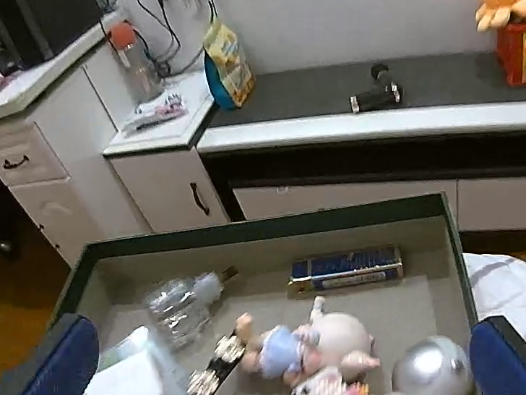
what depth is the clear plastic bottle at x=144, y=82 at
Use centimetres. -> 130.7 centimetres
